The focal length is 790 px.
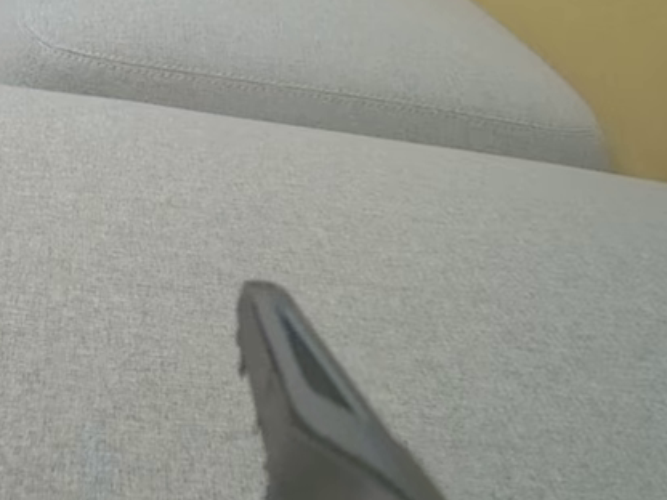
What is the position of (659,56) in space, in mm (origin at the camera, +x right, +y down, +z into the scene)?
(283, -175, 822)

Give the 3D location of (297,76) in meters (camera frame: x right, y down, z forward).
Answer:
(-0.030, -0.144, 0.668)

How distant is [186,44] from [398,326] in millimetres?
400

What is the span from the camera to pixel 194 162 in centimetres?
39.6

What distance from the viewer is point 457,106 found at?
723mm

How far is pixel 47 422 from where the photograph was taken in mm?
226

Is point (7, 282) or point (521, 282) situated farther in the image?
point (521, 282)

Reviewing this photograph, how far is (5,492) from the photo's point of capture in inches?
8.01

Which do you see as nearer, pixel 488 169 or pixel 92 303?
pixel 92 303

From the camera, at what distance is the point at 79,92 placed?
0.600 metres

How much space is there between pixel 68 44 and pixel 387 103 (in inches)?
10.58

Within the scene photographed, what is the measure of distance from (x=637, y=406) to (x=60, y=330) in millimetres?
213

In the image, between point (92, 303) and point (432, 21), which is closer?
point (92, 303)

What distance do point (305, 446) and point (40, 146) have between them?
0.321 meters

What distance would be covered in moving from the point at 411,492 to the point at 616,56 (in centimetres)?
85.7

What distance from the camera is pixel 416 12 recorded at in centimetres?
83.1

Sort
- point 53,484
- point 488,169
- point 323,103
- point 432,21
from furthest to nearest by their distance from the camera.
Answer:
point 432,21
point 323,103
point 488,169
point 53,484

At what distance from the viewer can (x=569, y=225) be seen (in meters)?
0.458

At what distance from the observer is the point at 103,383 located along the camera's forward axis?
247 mm

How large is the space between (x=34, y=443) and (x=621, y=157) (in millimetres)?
731

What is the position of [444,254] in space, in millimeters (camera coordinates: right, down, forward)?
(47, 2, 385)

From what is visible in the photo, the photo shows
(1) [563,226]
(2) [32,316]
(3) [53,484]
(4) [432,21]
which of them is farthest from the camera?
(4) [432,21]

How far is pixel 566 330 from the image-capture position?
0.359 m
